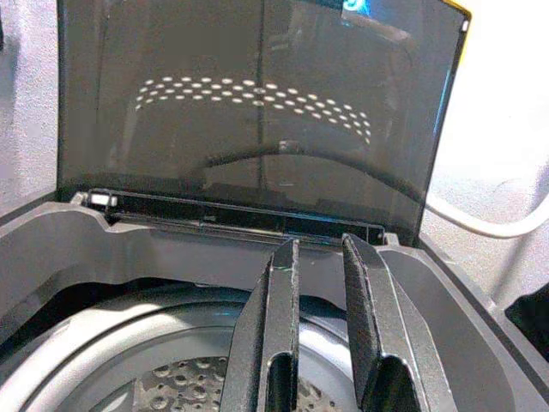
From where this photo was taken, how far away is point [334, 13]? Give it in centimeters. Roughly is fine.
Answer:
Around 36 cm.
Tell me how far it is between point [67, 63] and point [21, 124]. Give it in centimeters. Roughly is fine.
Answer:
Close to 25 cm.
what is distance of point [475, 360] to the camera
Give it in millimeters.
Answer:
Estimated at 277 mm.
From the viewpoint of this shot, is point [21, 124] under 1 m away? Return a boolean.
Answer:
true
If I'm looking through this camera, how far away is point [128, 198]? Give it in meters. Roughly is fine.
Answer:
I'd say 0.40 m.
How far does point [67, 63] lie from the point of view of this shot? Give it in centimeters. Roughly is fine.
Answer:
36 cm or so.
